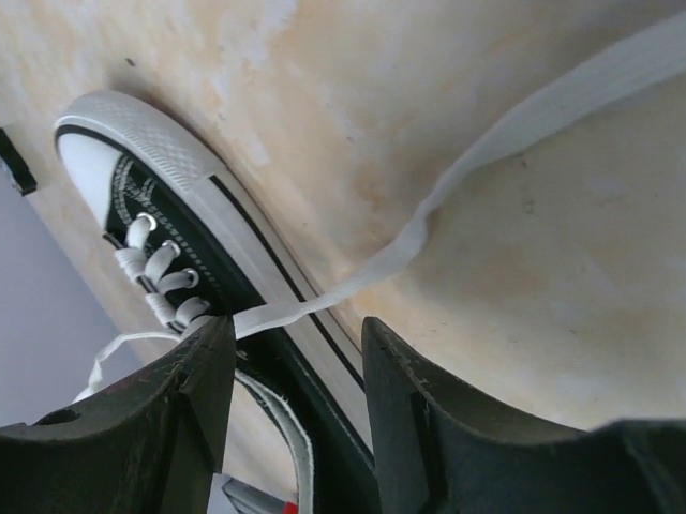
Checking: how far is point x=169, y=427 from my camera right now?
75mm

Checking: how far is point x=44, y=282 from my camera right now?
633mm

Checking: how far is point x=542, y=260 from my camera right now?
117mm

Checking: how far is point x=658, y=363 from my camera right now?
111mm

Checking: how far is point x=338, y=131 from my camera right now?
141mm

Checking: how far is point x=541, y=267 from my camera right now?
118mm

